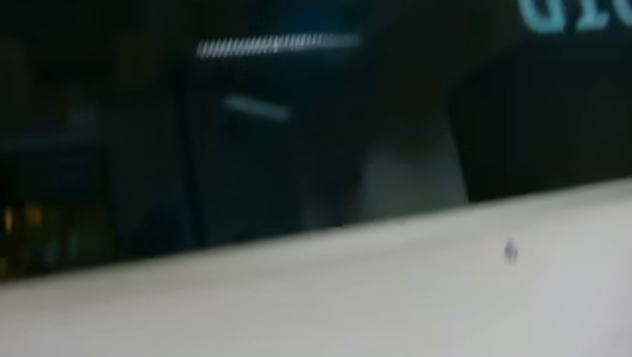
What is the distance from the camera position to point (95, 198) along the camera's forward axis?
65.5 centimetres

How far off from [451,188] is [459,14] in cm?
23.3

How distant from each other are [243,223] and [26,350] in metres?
0.25

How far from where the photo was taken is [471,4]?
0.85 m

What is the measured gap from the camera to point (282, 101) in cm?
74.3

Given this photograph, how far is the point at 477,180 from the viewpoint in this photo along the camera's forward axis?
795mm

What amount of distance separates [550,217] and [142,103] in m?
0.50

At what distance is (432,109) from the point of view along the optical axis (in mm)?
800

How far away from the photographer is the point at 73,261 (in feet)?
2.08

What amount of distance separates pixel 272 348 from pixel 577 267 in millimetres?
390

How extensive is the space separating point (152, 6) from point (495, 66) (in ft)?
1.43

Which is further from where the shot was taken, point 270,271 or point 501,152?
point 501,152

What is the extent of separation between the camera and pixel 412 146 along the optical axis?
0.78 meters

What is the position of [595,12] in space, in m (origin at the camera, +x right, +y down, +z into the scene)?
(0.386, -0.229, 0.914)

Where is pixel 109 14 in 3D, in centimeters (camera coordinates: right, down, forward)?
(-22.9, -18.0, 70.3)

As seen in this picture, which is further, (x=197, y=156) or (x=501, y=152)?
(x=501, y=152)

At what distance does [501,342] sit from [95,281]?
457 millimetres

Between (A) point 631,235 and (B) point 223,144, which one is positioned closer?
(B) point 223,144

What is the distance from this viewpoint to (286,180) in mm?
722

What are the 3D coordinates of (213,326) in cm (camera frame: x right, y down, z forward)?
(-10.7, 15.3, 65.2)

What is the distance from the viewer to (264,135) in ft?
2.38

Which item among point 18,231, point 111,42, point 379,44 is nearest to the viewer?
point 18,231

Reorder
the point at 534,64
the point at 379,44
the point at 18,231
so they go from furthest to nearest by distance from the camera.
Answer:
the point at 534,64, the point at 379,44, the point at 18,231
